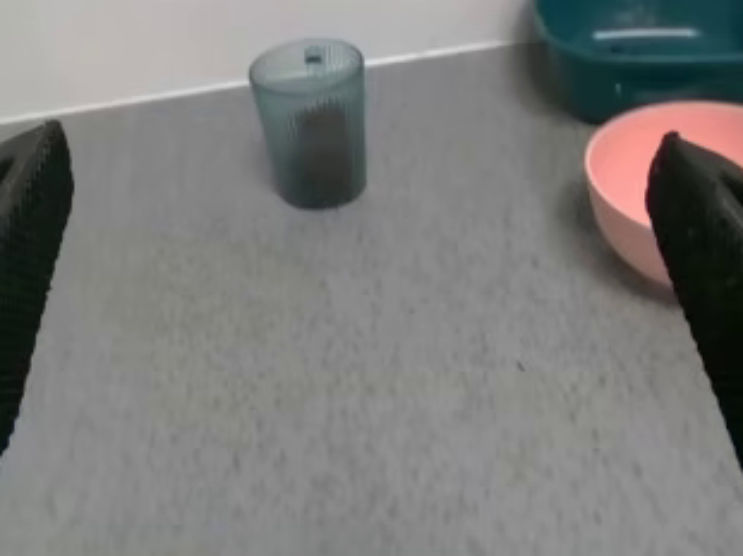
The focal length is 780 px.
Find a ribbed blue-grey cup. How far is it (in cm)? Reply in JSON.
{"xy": [307, 125], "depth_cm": 55.2}
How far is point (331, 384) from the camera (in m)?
0.462
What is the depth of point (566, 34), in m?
0.706
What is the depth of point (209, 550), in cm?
38.8
